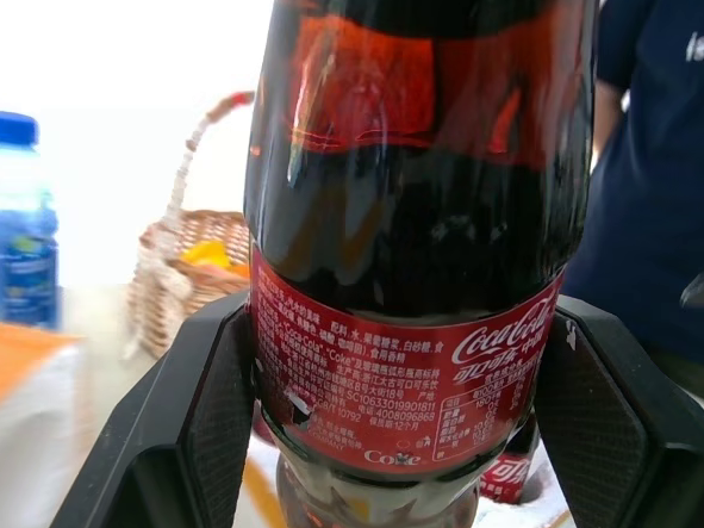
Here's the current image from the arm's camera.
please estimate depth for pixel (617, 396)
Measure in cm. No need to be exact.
6
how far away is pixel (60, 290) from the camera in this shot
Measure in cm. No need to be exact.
41
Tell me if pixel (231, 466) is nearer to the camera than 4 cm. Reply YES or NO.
NO.
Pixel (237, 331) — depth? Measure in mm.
81
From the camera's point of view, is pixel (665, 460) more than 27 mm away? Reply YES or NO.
YES.
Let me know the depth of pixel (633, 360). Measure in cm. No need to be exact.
7
